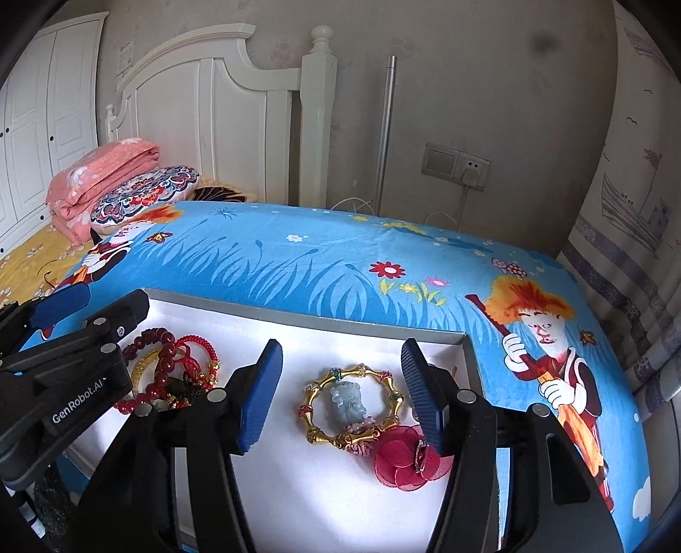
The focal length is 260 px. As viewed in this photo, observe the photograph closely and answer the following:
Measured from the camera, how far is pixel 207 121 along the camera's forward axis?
0.725m

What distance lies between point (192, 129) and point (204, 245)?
796mm

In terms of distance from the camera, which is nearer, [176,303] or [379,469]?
[379,469]

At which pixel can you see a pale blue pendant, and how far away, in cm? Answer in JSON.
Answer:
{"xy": [349, 400], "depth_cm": 15.9}

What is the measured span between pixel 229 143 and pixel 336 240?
69.5cm

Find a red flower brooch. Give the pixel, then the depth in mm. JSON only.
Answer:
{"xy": [404, 462], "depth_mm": 118}

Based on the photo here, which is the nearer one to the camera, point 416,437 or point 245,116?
point 416,437

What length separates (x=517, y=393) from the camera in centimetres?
17.7

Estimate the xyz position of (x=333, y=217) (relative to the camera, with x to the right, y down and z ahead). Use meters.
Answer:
(-0.013, -0.098, 0.396)

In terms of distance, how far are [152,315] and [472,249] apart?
0.419 meters

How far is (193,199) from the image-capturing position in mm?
691

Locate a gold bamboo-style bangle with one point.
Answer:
[315,391]

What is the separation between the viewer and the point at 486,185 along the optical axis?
0.594m

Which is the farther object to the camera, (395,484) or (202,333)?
(202,333)

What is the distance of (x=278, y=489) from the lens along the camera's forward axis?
0.118m

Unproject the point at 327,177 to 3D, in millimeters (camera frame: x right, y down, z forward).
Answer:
(-44, -315, 757)

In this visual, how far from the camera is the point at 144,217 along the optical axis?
36.9cm

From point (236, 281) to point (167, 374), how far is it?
13.8cm

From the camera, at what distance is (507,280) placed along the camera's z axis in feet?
1.012

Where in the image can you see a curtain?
(630,213)

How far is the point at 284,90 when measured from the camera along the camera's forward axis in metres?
0.590
